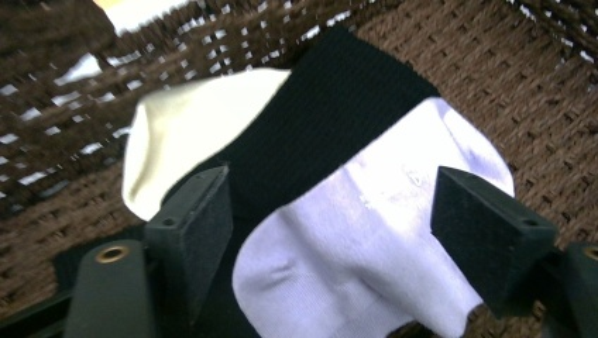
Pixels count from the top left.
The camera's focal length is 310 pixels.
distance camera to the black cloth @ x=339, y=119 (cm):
14.8
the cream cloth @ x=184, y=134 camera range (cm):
15.5
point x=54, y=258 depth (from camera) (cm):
14.1
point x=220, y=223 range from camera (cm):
9.0
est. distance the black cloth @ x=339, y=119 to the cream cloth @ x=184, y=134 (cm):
7.8
